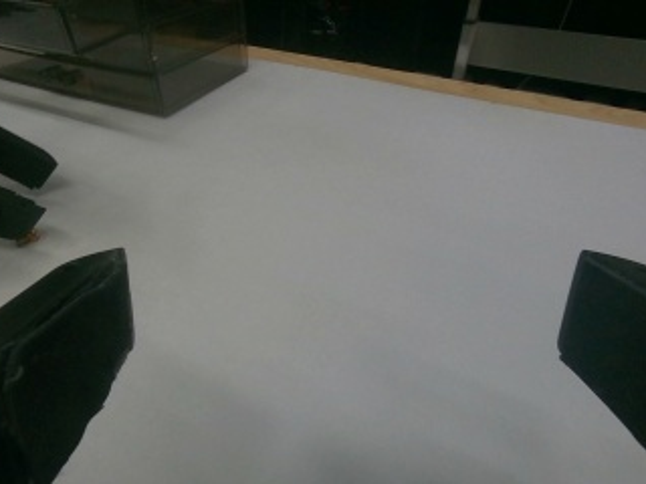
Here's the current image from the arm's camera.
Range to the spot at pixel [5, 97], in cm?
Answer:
38.5cm
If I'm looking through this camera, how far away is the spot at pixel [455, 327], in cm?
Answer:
20.0cm
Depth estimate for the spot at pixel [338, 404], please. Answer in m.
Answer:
0.169m
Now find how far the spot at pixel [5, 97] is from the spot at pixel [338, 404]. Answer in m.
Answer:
0.416m
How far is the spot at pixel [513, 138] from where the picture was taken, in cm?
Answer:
34.5cm
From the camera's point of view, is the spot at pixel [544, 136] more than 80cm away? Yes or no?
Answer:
no
